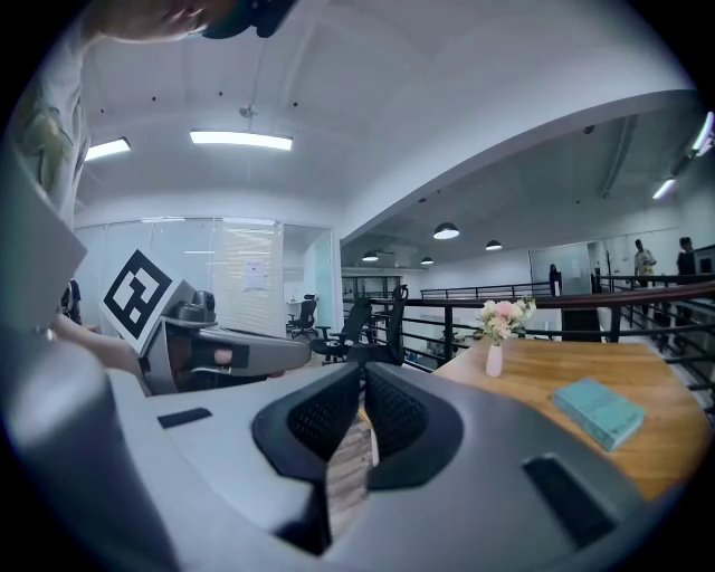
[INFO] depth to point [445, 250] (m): 6.05
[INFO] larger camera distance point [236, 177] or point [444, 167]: point [236, 177]
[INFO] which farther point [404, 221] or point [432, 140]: point [404, 221]
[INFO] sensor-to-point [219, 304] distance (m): 1.98
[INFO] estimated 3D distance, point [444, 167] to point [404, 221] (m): 3.79
